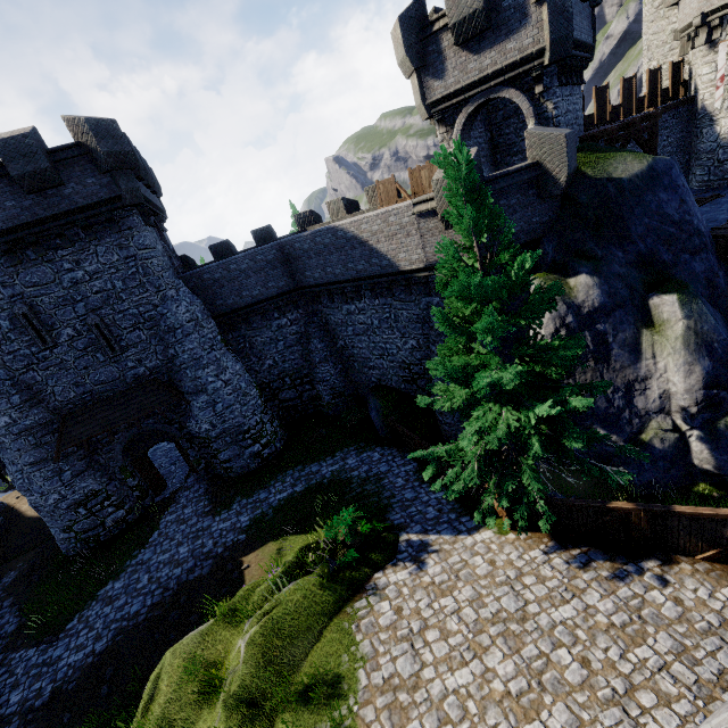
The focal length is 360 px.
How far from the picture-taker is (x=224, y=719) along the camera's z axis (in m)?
7.57

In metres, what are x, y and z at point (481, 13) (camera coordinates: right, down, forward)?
(4.16, -12.41, 12.88)

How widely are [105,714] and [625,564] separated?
15.2 metres

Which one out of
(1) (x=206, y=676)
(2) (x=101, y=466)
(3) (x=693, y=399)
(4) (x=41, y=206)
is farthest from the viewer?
(2) (x=101, y=466)

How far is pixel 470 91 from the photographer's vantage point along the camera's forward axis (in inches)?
579

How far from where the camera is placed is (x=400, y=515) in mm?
12617

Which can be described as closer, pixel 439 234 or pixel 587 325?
pixel 587 325

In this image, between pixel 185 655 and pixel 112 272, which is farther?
pixel 112 272

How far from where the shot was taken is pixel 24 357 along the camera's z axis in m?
16.2

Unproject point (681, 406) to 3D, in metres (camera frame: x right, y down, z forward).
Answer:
(10.46, 1.40, 11.98)

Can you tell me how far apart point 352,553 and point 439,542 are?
267cm

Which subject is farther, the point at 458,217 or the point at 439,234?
the point at 439,234

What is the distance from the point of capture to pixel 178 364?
722 inches

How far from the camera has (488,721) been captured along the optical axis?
263 inches

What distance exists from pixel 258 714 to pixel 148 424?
15.0m

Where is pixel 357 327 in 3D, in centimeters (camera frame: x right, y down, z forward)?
(-34, -202, 1991)

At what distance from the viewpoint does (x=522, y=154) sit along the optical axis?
726 inches

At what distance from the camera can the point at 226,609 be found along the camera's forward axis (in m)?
9.90

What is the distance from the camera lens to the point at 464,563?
9953 mm

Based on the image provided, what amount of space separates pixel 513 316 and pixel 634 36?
351ft

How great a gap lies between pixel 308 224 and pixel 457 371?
1732cm

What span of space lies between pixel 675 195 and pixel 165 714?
22.0 metres

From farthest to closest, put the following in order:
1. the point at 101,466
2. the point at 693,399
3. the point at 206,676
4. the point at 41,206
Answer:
1. the point at 101,466
2. the point at 41,206
3. the point at 693,399
4. the point at 206,676
